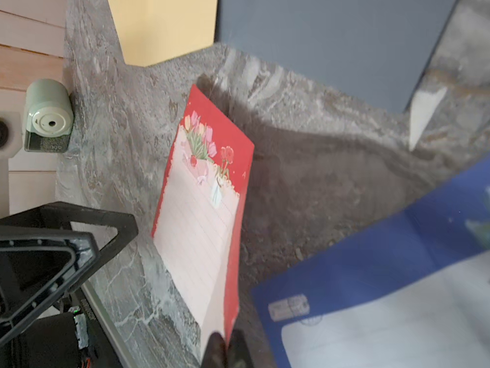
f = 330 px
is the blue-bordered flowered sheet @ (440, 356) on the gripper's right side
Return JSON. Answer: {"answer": true}
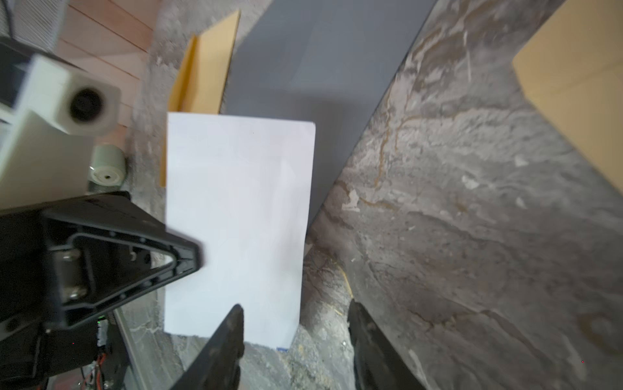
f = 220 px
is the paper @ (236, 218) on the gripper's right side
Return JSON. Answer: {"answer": false}
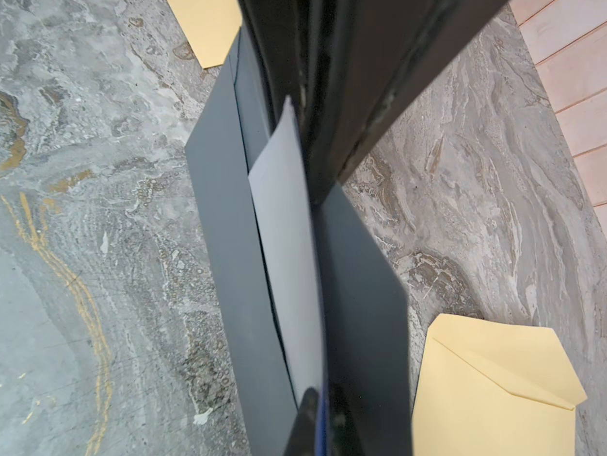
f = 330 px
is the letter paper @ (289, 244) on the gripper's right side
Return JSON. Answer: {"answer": false}
